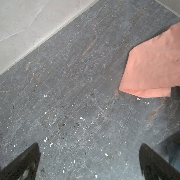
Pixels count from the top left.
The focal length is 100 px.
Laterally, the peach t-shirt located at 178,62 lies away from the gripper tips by 16.4 centimetres to the right.
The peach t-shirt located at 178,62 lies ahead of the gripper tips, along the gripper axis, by 12.3 centimetres.
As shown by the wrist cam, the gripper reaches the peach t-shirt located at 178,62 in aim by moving up.
